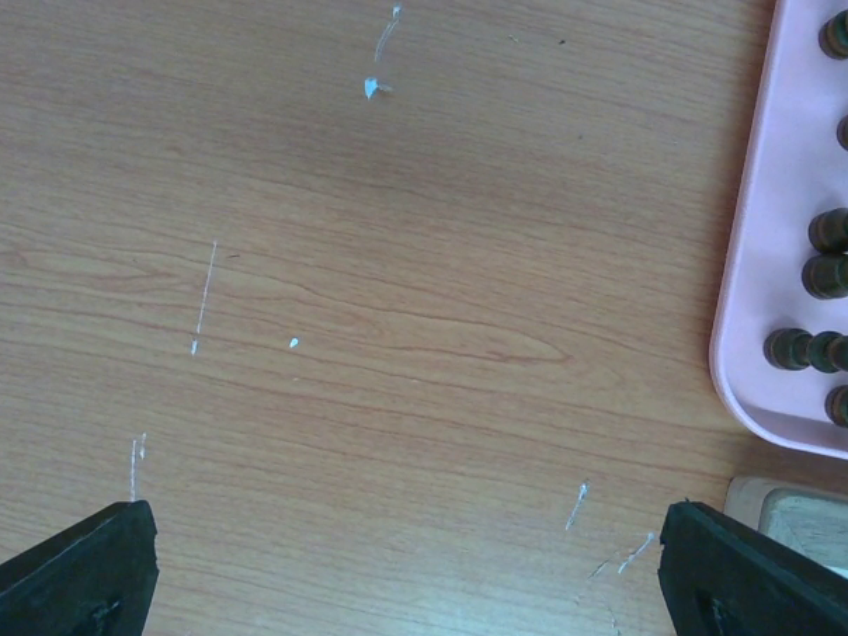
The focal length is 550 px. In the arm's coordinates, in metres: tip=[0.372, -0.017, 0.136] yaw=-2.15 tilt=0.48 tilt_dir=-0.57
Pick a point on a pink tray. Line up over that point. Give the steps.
Pink tray: pixel (800, 176)
Where the gripper would land: (409, 440)
Offset right in the picture ~ 0.153 m
Offset up in the picture ~ 0.104 m
Picture right, in the arm's axes = (cos(yaw), sin(yaw)) = (cos(-2.15), sin(-2.15)) = (-0.547, -0.837)
Picture up, in the arm's axes = (-sin(yaw), cos(yaw)) = (0.837, -0.547)
Move = offset right * picture right + offset up * picture up = 0.153 * (-0.547, -0.837) + 0.104 * (0.837, -0.547) = (0.003, -0.185) m
New position = tip + move = (0.372, -0.017) + (0.003, -0.185) = (0.375, -0.202) m
Distance to move = sqrt(0.003**2 + (-0.185)**2) = 0.185 m
Lined up to begin with (within 0.02 m)? 0.185 >= 0.02, so no
